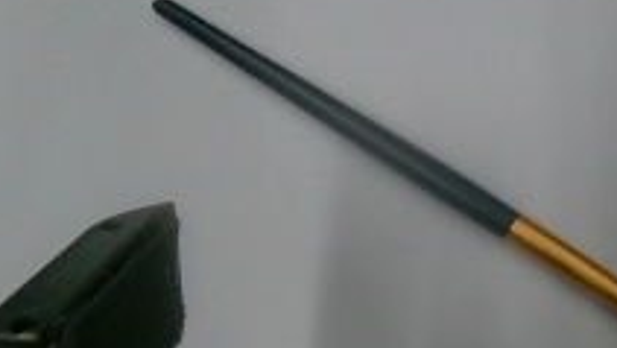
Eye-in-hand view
### camera to the spot at 331,97 distance pls
It's about 16.3 cm away.

### distance the spot at 551,320 and the spot at 16,250
Best guess: 13.3 cm.

### How far back from the lens is the spot at 16,250?
16.6 cm from the camera.

### In three-dimensional space, how far apart are the spot at 399,13 and the spot at 252,147?
About 5.2 cm.

